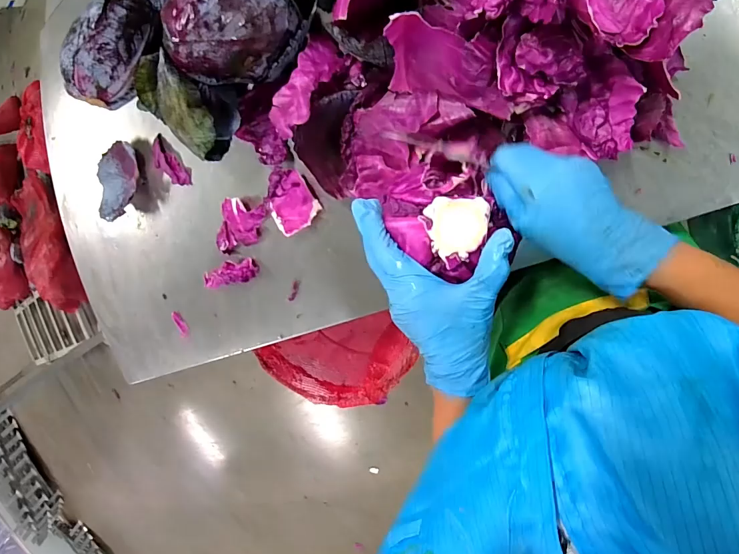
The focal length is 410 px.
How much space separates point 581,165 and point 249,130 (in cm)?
34.7

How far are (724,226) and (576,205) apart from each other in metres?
0.887

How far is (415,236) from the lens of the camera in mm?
311

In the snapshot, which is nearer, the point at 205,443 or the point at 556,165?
the point at 556,165

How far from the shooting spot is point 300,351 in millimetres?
1491

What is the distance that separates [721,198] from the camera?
31.1cm

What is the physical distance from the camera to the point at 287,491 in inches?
70.34

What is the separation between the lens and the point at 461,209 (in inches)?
11.35

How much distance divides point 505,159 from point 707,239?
0.986 m

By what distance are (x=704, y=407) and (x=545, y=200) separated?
0.172 meters

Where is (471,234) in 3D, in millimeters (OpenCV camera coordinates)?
(74, -31, 291)

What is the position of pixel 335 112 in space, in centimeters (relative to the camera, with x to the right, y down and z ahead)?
(-4.1, -16.2, 38.8)

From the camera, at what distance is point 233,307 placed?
52.5 centimetres

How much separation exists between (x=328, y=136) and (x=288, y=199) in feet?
0.268

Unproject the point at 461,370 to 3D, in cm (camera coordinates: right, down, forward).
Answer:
(7.1, 7.4, 31.0)

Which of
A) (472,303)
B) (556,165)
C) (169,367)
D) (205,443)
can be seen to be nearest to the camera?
(556,165)

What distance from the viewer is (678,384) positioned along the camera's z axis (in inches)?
6.41

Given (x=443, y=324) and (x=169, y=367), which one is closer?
(x=443, y=324)

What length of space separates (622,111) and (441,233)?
0.683ft

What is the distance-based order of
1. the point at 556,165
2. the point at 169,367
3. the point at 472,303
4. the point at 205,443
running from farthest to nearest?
the point at 205,443 > the point at 169,367 > the point at 472,303 > the point at 556,165

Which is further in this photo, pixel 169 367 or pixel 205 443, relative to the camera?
pixel 205 443

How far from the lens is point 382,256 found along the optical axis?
1.063 feet

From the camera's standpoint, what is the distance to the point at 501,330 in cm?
39.7
